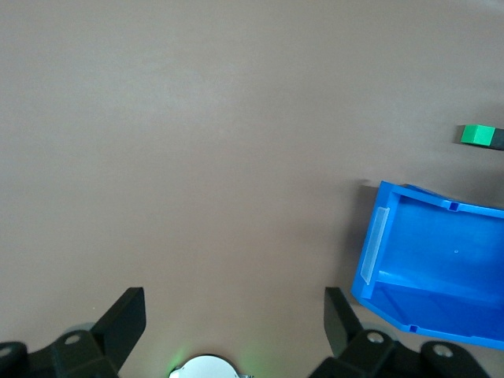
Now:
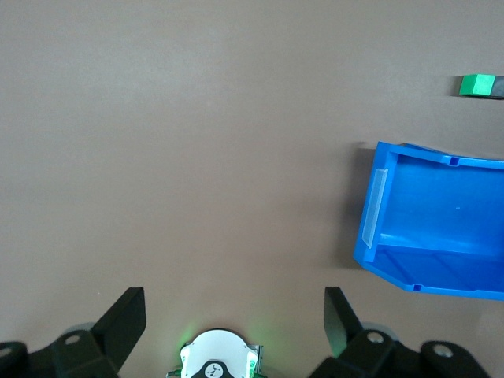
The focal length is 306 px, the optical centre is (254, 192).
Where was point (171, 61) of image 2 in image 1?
[189, 90]
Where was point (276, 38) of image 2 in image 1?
[290, 77]
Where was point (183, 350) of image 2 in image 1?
[172, 374]
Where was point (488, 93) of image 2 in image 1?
[488, 143]
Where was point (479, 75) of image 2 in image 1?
[479, 126]
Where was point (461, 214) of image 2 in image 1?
[459, 258]
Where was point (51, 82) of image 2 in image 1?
[74, 99]
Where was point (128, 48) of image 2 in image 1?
[151, 74]
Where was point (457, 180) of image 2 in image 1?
[456, 224]
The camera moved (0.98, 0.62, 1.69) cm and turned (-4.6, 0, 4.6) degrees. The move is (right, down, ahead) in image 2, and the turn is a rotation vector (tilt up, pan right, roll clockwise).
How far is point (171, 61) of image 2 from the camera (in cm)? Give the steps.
In image 1: (189, 90)
Lens distortion: small
Without the rotation = (189, 90) rotated by (4.6, 0, -4.6) degrees = (178, 68)
Parallax in x = 178 − 171 = 7 px, too small to triangulate
Depth ≈ 57.8 cm
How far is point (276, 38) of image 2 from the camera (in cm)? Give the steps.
In image 1: (290, 77)
Lens distortion: small
Without the rotation = (290, 77) rotated by (4.6, 0, -4.6) degrees = (281, 45)
Parallax in y = 45 − 38 = 7 px, too small to triangulate
Depth ≈ 56.2 cm
